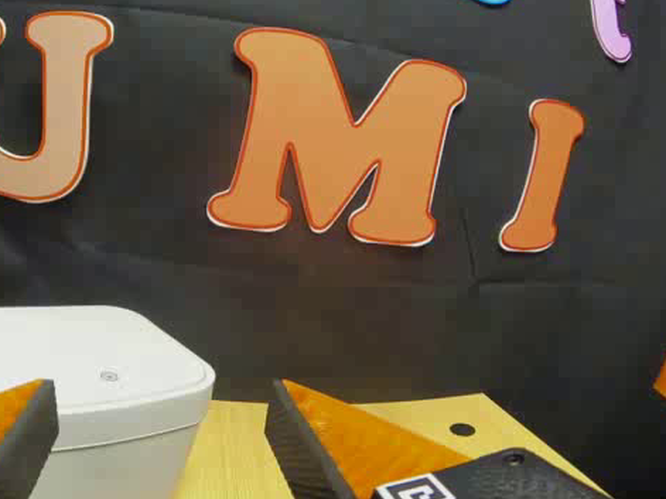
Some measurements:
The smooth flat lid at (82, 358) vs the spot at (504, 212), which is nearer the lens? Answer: The smooth flat lid at (82, 358)
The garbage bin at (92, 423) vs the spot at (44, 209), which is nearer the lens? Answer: The garbage bin at (92, 423)
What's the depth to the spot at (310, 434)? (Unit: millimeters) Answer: 124 millimeters
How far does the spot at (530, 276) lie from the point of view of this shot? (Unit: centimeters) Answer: 83.8 centimeters
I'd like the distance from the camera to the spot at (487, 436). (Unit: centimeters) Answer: 77.6 centimeters
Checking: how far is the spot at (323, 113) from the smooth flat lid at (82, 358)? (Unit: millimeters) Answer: 470 millimeters
